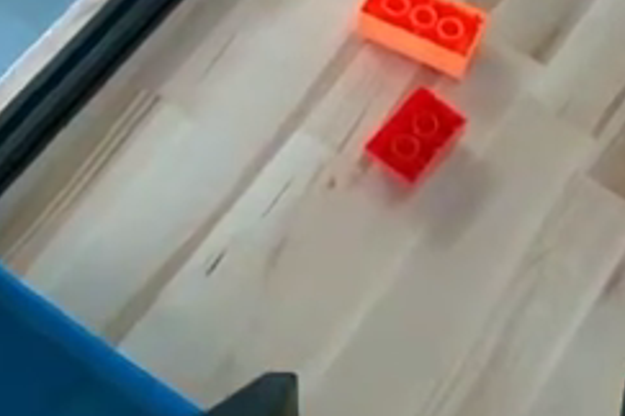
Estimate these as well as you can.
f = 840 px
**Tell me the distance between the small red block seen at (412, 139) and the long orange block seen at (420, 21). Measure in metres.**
0.075 metres.

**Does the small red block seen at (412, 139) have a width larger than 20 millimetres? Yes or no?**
Yes.

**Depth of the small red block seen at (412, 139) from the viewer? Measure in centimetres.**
41.9 centimetres.

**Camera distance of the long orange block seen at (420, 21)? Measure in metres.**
0.449 metres.

